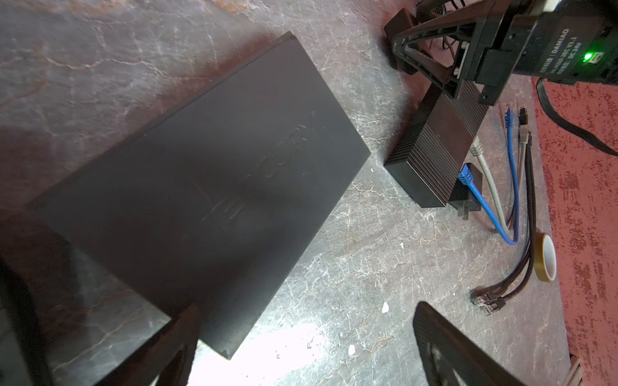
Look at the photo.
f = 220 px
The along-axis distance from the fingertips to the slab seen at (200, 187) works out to 4 cm.
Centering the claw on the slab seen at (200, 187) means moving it 5 cm to the left and 4 cm up.
